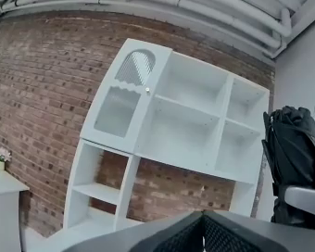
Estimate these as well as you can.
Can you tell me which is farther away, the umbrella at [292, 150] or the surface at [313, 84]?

The surface at [313, 84] is deeper.

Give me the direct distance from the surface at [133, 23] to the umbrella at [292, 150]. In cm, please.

Just about 160.2 cm.

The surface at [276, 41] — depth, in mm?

The surface at [276, 41] sits about 834 mm away.

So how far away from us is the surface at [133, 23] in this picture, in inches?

Estimated at 49.8 in.

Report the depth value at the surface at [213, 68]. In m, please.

I'd estimate 0.788 m.

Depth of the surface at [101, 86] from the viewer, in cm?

Its depth is about 76.6 cm.

